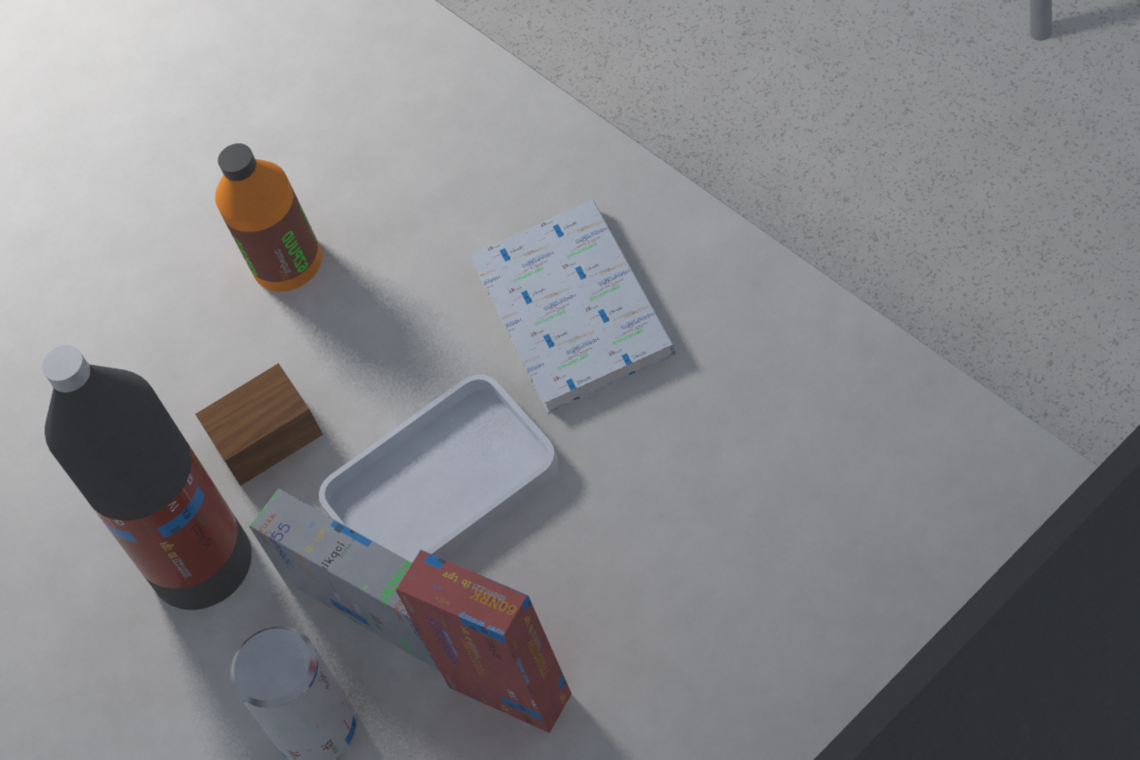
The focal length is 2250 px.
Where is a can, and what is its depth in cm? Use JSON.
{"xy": [293, 695], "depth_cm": 164.7}
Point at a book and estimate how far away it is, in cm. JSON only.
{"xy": [572, 305], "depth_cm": 191.2}
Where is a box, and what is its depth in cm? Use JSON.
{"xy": [338, 569], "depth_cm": 172.5}
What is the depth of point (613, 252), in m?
1.93
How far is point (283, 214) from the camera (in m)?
1.92
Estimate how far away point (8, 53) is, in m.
2.22
